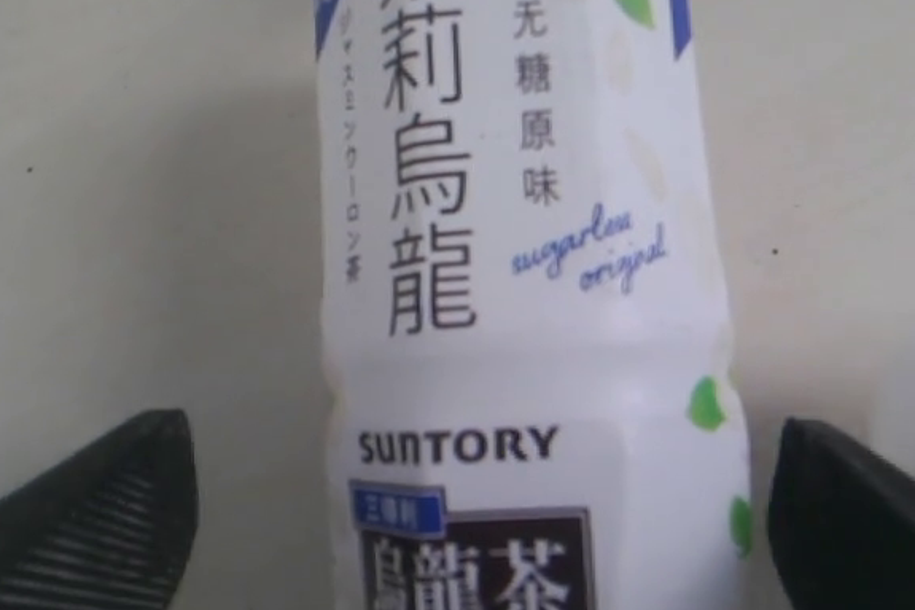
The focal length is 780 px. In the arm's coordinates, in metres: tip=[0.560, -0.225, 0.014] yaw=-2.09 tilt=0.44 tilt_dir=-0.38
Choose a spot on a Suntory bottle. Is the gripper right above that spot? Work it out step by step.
Suntory bottle: at (521, 314)
Where the gripper would land: (495, 471)
Gap right in the image ≈ 0.004 m
Gap up in the image ≈ 0.023 m
Image right, in the arm's axes = (cos(yaw), sin(yaw)) = (cos(-2.09), sin(-2.09)) = (-0.496, -0.868)
Image up, in the arm's axes = (-sin(yaw), cos(yaw)) = (0.868, -0.496)
Move = gap right × image right + gap up × image up = 0.004 × (-0.496, -0.868) + 0.023 × (0.868, -0.496) = (0.018, -0.015) m
Target = tip + move = (0.560, -0.225) + (0.018, -0.015) = (0.578, -0.240) m
Distance to move = √(0.018² + (-0.015)²) = 0.023 m
Lined up (within 0.02 m)? 0.023 ≥ 0.02, so no
